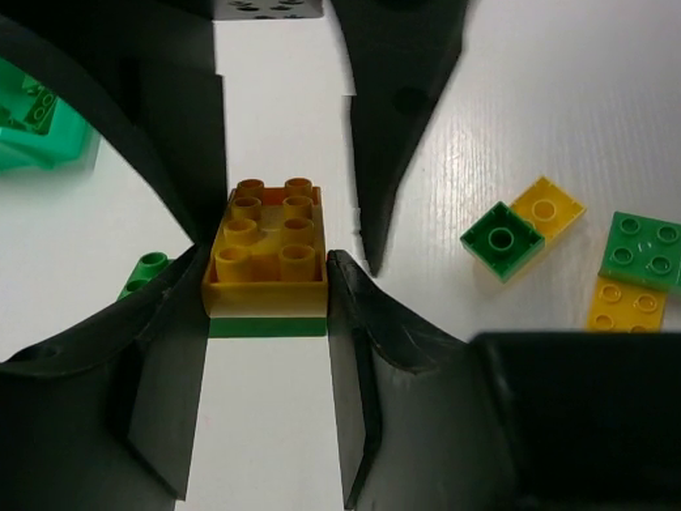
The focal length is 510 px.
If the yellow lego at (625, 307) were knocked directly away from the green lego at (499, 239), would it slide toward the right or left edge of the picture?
right
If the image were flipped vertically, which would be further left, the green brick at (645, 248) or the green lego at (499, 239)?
the green lego
